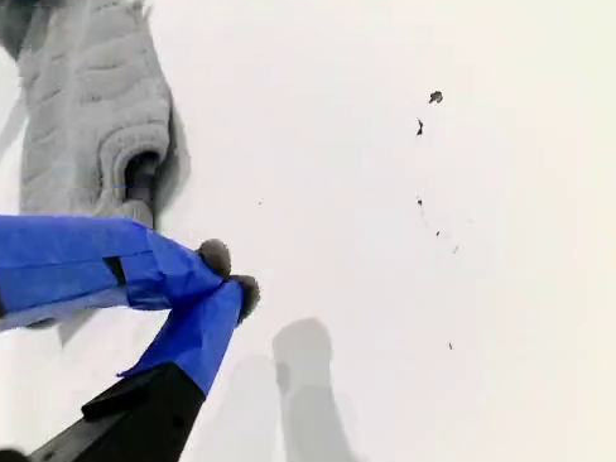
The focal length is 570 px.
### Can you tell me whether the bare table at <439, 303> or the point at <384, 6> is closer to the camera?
the bare table at <439, 303>

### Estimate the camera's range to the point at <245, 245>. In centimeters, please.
18.3 centimeters

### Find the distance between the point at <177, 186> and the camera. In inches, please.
8.8 inches

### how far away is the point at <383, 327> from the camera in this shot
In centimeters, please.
13.6 centimeters

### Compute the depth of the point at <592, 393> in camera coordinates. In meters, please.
0.101 meters

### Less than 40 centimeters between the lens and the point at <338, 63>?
yes

